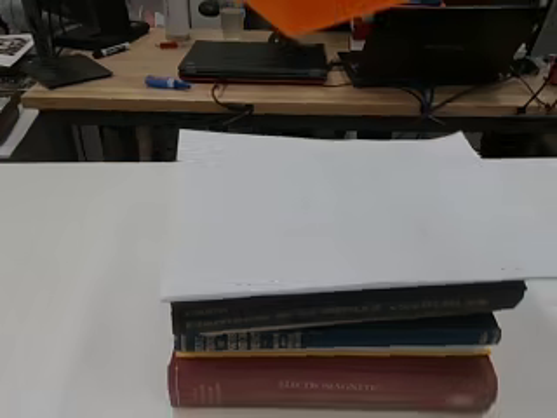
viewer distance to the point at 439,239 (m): 0.38
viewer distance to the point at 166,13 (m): 1.55
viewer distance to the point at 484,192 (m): 0.44
